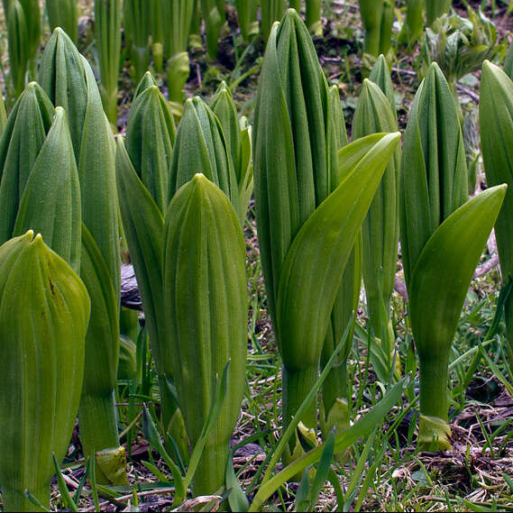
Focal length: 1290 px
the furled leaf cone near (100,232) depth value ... 656mm
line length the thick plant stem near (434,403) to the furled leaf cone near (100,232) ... 209mm
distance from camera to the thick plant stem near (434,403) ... 715mm
